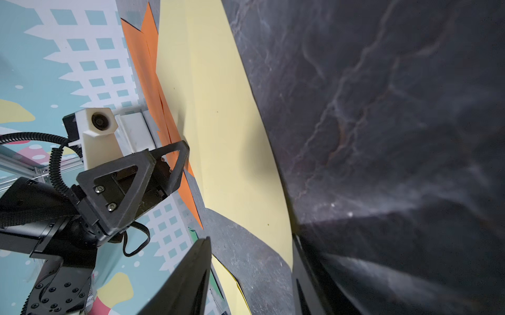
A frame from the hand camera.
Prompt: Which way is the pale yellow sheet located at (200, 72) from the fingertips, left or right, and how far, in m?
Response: 0.035m to the left

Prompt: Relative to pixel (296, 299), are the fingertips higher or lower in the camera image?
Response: higher

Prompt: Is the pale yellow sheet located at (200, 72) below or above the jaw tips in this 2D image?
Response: above

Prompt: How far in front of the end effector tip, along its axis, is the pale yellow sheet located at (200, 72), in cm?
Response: ~7.3cm

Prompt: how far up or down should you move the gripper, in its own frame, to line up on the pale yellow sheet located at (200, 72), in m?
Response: 0.079m up

